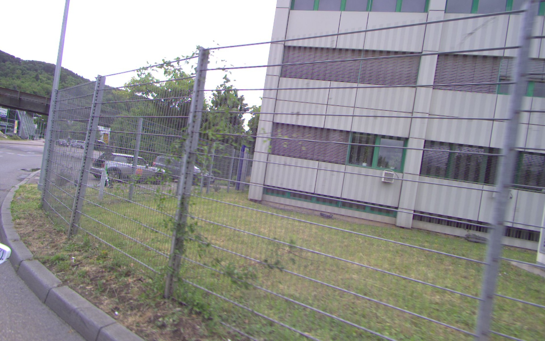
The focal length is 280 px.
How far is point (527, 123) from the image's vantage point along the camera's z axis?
5.02 ft

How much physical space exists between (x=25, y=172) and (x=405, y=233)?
17611mm

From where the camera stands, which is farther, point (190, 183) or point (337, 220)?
point (337, 220)

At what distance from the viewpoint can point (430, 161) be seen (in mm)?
13675

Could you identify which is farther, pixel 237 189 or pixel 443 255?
pixel 237 189

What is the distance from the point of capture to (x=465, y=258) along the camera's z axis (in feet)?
22.4

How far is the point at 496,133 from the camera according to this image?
12.6 metres

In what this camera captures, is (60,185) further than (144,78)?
Yes

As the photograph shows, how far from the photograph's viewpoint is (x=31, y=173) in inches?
541

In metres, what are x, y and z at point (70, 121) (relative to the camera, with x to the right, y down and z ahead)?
(-3.65, -0.98, 5.04)

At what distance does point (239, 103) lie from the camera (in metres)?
2.50

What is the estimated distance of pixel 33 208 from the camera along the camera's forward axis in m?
6.14

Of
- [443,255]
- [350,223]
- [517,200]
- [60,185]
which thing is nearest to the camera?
[517,200]

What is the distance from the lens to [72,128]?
4.95 m

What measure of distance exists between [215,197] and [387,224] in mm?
8477

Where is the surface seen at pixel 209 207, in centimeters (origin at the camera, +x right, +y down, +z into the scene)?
(-215, 96, 937)

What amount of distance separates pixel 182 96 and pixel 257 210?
27.1 ft

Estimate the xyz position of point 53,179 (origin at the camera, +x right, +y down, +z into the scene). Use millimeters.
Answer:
(-4345, 23, 5518)

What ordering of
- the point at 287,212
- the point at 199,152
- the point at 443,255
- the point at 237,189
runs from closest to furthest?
the point at 199,152 → the point at 443,255 → the point at 287,212 → the point at 237,189

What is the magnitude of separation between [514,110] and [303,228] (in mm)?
6621

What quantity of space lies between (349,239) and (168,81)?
5.89 metres

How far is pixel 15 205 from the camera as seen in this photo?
6344mm

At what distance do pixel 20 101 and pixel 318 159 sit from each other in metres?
36.5
